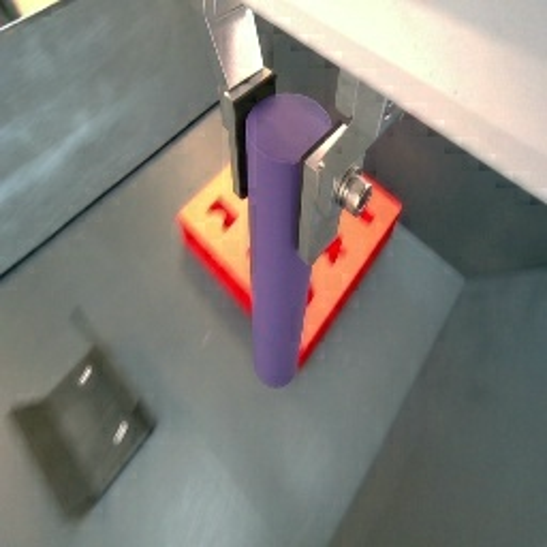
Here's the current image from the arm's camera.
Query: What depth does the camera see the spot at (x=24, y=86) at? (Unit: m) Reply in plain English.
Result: The range from the camera to the spot at (x=24, y=86) is 0.480 m.
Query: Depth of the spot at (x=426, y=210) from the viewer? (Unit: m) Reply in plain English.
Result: The camera is separated from the spot at (x=426, y=210) by 0.491 m.
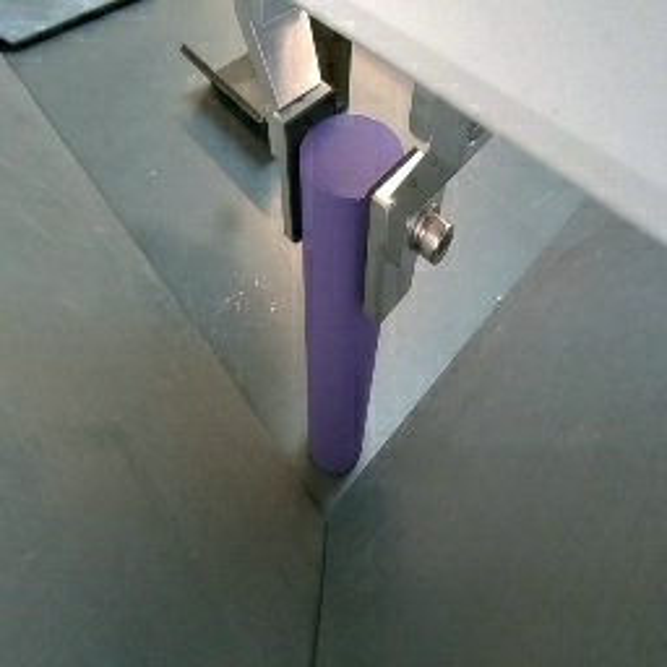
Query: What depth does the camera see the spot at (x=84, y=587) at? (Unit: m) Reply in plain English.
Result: The range from the camera to the spot at (x=84, y=587) is 0.123 m.
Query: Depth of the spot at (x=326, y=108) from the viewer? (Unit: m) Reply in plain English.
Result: The camera is separated from the spot at (x=326, y=108) by 0.131 m.
